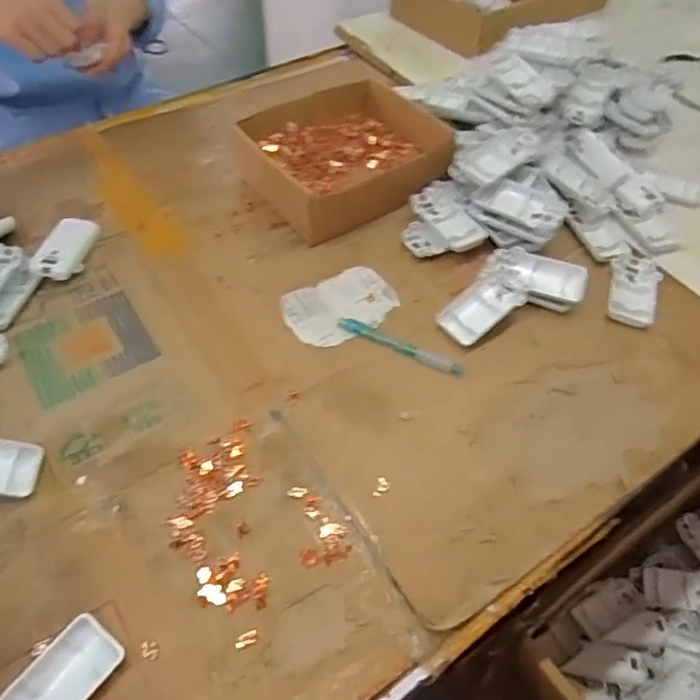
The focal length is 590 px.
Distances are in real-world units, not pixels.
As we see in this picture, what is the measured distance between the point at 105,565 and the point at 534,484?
1.150 ft

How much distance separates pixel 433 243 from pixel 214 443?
318 mm

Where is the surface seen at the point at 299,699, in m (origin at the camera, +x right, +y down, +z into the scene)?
(-0.034, 0.238, 0.405)

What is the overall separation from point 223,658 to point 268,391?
220 millimetres

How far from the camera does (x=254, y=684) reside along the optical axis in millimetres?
409

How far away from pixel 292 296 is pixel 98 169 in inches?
12.98

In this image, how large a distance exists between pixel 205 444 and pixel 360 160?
1.370ft

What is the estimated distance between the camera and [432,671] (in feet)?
1.387

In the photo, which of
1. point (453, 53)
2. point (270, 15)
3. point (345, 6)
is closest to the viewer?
point (453, 53)

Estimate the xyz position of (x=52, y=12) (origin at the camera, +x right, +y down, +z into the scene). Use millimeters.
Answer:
(-337, -382, 672)

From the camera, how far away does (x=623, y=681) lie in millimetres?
675

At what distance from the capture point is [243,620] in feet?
1.417

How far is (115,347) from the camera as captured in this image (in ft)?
1.866

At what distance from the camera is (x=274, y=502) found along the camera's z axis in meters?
0.482

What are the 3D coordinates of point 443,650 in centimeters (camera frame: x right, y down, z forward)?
(6.8, 21.8, 43.0)

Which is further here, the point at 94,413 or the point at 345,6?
the point at 345,6

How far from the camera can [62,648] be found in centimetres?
40.7

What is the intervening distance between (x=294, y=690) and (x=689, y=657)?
0.517 metres

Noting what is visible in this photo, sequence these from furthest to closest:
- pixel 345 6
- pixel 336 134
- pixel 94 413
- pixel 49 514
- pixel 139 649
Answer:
pixel 345 6, pixel 336 134, pixel 94 413, pixel 49 514, pixel 139 649

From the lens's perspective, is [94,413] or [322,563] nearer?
[322,563]

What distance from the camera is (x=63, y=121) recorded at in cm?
92.8

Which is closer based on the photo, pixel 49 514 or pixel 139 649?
pixel 139 649

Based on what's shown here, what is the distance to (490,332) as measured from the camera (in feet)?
1.902
